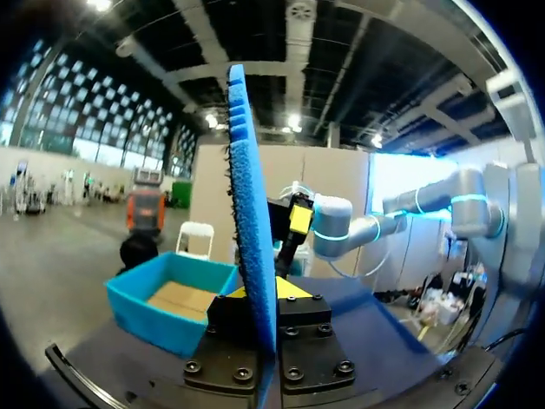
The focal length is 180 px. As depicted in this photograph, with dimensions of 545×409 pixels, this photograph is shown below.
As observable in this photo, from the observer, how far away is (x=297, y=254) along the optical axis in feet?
5.57

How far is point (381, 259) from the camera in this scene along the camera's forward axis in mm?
2026

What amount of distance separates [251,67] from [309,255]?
15.539ft

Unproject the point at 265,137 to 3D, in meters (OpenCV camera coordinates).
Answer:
(-0.284, -2.592, 6.795)

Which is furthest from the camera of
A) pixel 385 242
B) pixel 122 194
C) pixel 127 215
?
pixel 122 194

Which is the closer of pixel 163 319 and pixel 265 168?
pixel 163 319

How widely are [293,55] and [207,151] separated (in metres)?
3.19

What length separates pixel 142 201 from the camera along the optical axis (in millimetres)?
2859

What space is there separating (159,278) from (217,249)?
6.484 feet

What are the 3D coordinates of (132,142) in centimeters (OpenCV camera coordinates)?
(-508.0, -226.7, 495.6)

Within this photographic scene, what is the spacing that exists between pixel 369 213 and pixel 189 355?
209.7 centimetres

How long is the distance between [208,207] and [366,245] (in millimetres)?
2199

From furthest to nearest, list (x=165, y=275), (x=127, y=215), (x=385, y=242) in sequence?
(x=127, y=215), (x=385, y=242), (x=165, y=275)

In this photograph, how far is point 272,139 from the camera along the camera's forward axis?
678.1cm

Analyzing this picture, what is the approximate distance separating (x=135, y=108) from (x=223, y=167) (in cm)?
557.3

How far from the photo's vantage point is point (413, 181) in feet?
4.91

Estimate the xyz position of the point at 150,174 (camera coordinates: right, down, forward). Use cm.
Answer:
(-236.8, -60.1, 297.1)

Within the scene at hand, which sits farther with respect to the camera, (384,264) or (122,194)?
(122,194)

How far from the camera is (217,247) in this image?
2.48m

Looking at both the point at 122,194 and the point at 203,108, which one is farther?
the point at 203,108

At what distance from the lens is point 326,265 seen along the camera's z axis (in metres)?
2.08

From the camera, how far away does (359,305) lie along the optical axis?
637 mm

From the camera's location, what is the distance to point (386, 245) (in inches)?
79.47
